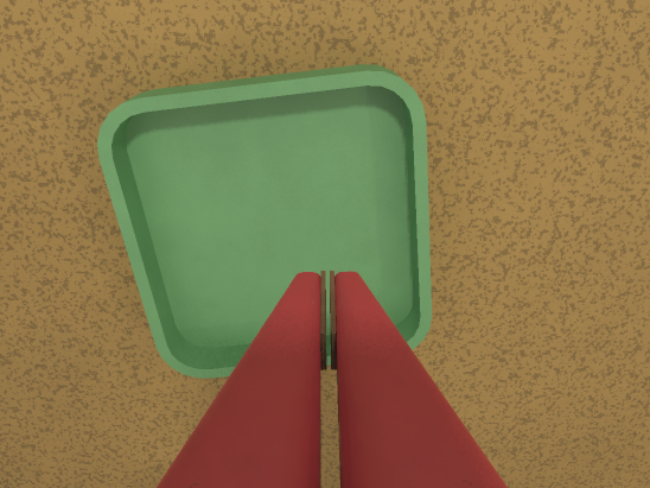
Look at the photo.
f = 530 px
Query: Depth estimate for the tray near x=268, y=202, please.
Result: approximately 0.247 m
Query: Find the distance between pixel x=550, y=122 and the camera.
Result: approximately 0.238 m
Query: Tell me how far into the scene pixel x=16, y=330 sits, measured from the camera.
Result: approximately 0.276 m
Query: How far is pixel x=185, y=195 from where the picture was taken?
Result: approximately 0.244 m
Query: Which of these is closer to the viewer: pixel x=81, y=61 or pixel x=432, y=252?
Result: pixel x=81, y=61
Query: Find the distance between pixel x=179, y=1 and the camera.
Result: approximately 0.211 m
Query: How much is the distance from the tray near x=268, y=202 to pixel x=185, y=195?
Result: approximately 0.038 m
